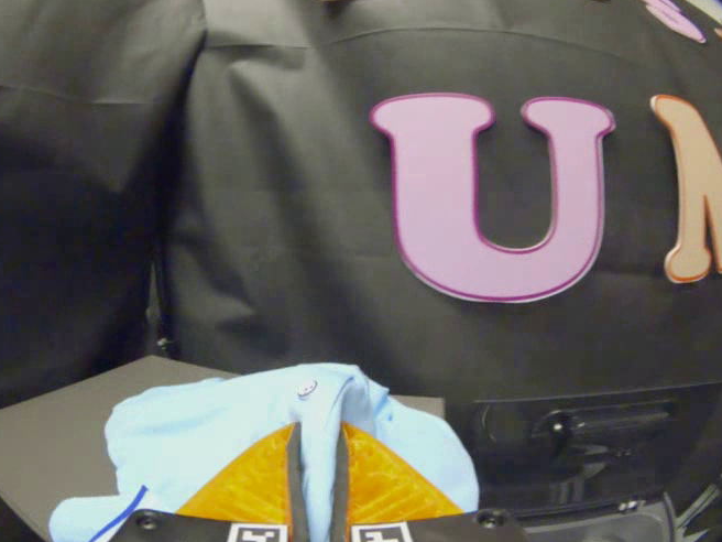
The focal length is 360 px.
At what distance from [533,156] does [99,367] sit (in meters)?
0.581

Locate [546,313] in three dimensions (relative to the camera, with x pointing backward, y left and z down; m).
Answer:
(-0.391, -0.224, 0.055)

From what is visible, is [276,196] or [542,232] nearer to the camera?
[542,232]

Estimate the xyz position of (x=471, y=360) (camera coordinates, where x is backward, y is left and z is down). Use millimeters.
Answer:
(-418, -138, 125)

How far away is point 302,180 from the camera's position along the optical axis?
435 millimetres

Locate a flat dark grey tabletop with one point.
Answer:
(56,437)

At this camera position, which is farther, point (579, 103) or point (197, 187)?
point (197, 187)

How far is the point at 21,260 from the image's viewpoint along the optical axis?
22.4 centimetres

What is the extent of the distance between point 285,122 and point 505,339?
0.418 meters

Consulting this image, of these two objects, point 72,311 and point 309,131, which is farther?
point 309,131

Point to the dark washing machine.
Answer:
[584,470]

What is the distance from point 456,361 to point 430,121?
335 millimetres

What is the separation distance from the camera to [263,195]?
1.439ft

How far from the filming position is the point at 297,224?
44.2 centimetres

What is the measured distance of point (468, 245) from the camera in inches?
15.96

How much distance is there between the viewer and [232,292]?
44.8cm

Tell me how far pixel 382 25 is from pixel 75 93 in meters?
0.399

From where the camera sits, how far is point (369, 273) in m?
0.435

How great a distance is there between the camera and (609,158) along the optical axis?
34.3cm
